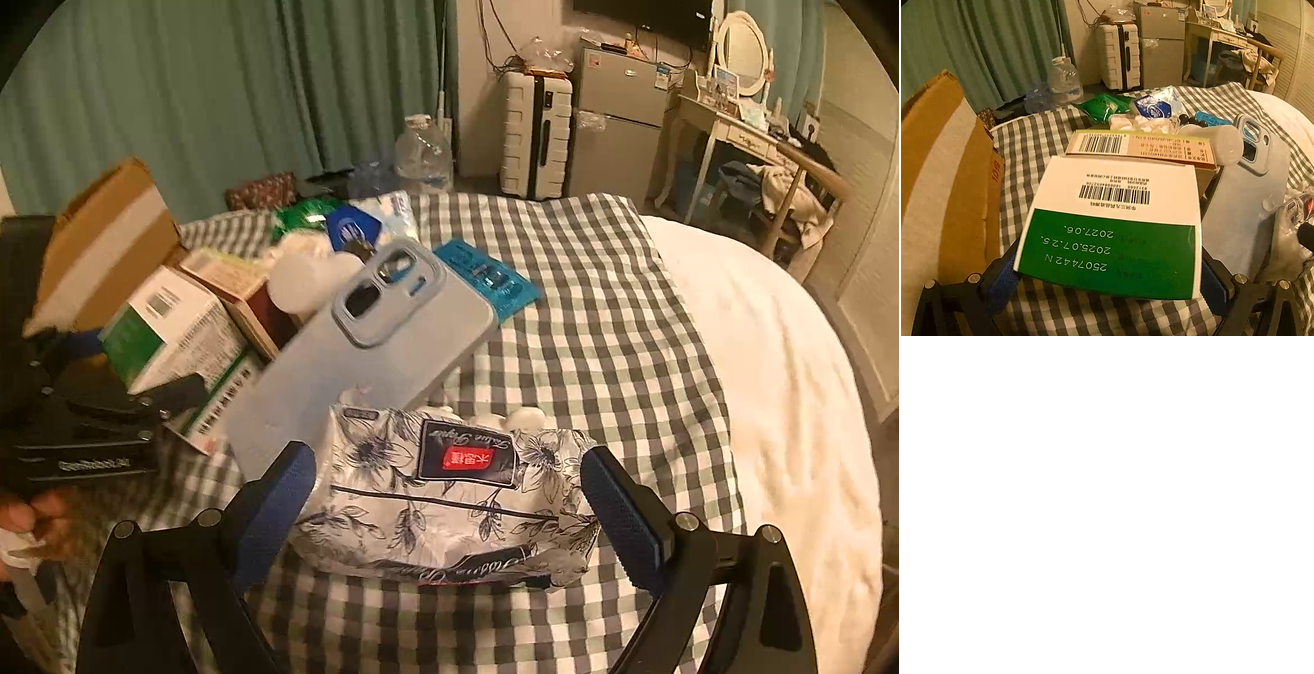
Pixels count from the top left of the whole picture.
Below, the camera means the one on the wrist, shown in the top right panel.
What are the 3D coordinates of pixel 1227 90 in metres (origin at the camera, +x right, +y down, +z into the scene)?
(0.233, -0.159, 0.284)

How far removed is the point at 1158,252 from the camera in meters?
0.071

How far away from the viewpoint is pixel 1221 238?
4.50 inches

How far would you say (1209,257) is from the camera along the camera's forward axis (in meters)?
0.076

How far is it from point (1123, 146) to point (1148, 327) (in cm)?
13.9

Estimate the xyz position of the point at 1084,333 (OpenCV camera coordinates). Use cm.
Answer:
(-1.9, 13.0, 10.1)

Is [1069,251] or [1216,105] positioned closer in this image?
[1069,251]

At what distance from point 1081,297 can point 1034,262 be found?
0.078 m

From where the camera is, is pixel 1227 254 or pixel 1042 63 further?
pixel 1042 63

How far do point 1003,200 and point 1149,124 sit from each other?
0.176m

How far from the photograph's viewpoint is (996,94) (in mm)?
1519

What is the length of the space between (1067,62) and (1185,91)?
3.772 ft

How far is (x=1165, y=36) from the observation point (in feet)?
3.691

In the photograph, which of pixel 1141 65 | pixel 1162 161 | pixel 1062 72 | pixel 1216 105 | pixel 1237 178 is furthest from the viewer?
pixel 1141 65

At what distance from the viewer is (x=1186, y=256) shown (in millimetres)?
69

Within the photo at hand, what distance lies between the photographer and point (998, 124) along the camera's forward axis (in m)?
1.345

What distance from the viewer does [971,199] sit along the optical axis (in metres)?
0.117
